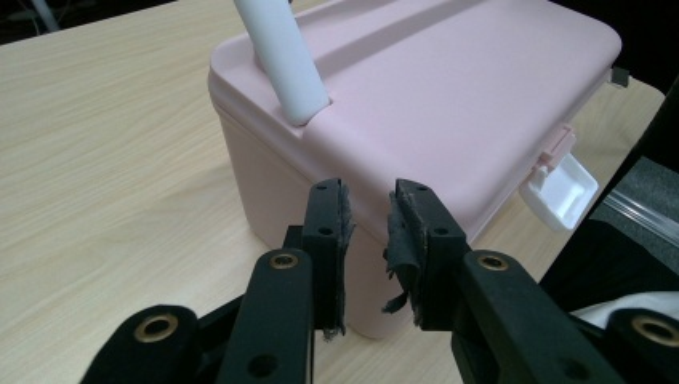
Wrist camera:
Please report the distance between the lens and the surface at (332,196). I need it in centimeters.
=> 9.4 cm.
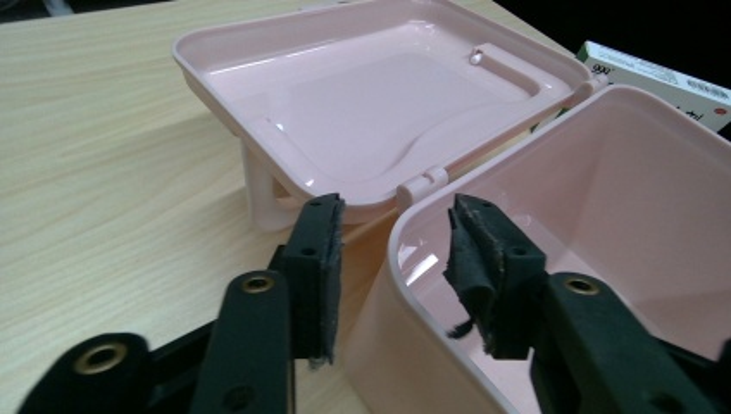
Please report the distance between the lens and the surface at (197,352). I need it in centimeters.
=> 6.8 cm.
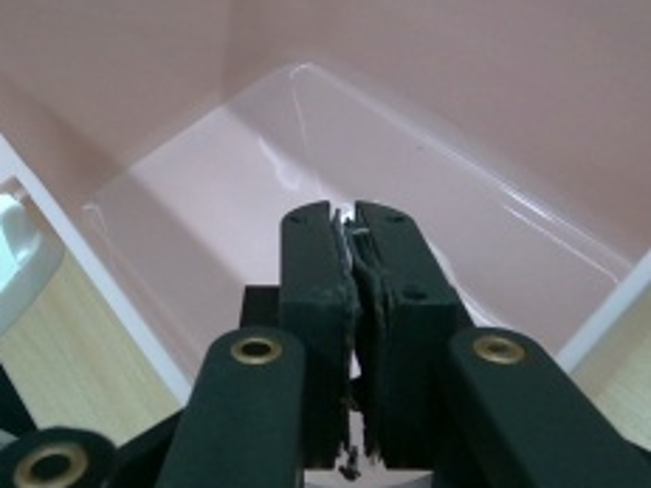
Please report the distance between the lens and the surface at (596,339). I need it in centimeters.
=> 7.4 cm.
